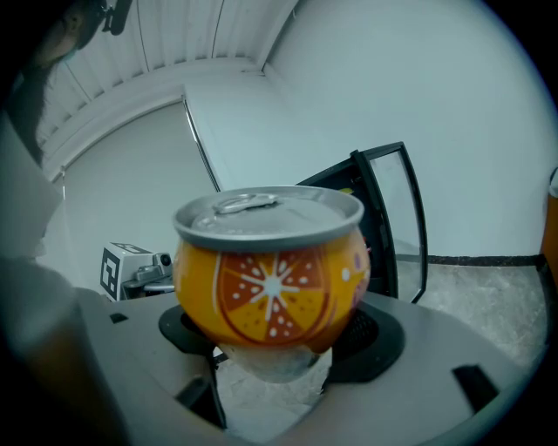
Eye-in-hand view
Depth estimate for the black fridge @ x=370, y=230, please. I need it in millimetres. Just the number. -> 640
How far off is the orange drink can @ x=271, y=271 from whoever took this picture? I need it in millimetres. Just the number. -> 58
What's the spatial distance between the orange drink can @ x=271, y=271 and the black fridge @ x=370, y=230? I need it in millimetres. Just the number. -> 766
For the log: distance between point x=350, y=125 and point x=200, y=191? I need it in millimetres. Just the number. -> 1406
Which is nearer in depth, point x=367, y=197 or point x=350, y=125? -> point x=367, y=197
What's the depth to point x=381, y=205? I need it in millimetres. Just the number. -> 455
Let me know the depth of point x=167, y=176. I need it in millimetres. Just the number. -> 943
